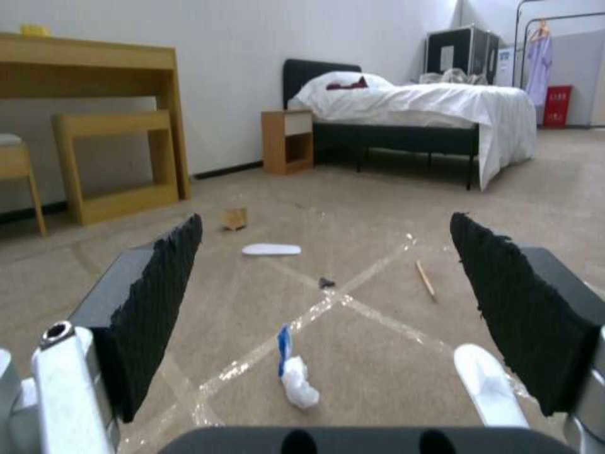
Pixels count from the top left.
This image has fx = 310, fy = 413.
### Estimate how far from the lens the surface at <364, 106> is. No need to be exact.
Estimated at 105 inches.

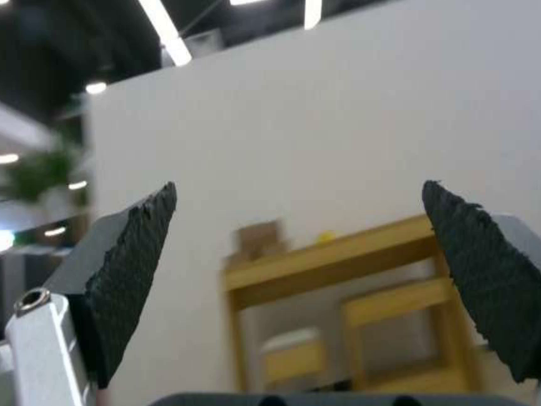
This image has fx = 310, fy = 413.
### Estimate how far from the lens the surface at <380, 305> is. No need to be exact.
Estimated at 69 inches.

